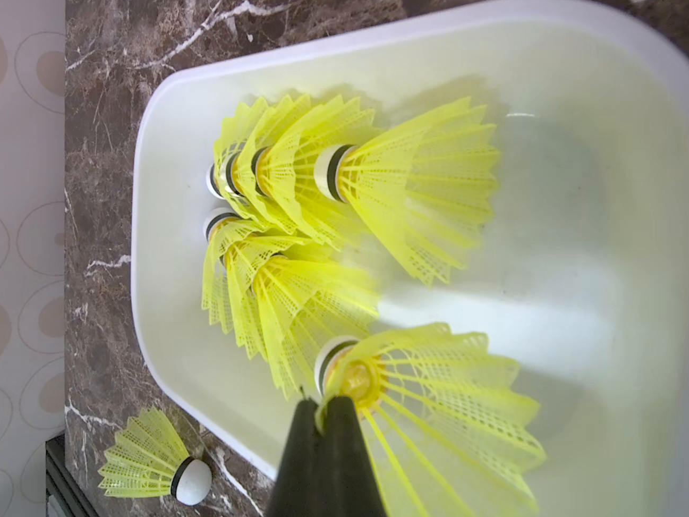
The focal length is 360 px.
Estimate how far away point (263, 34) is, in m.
0.239
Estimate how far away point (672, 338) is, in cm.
7.7
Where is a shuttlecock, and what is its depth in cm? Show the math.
Pixel: (151, 466)
Edges: (107, 449), (199, 459)
Span in the image = √((199 − 107)² + (459 − 449)²) = 93 px
Real span ≈ 7.1 cm
Distance = focal length × real span ÷ span in the image = 360 × 7.1 ÷ 93 = 27.5 cm
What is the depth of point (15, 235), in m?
0.491
